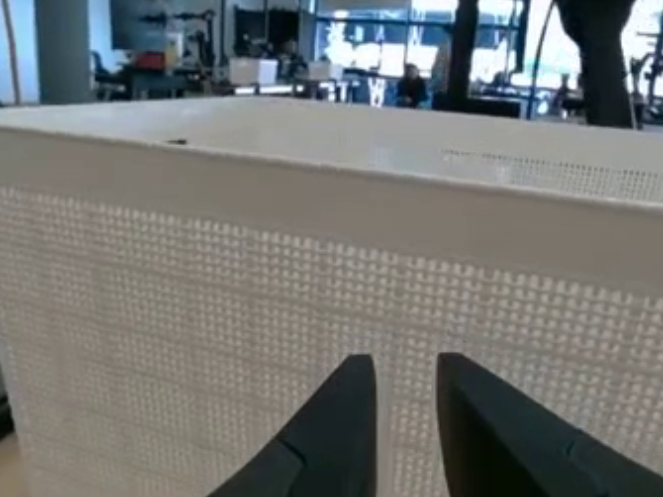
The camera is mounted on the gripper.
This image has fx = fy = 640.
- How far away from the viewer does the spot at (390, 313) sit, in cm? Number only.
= 18.8
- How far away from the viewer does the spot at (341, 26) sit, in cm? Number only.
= 420.5
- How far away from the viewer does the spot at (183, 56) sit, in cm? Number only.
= 357.5
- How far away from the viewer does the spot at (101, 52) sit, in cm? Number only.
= 368.3
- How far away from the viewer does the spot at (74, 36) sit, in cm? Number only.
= 362.5
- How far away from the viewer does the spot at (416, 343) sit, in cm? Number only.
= 18.8
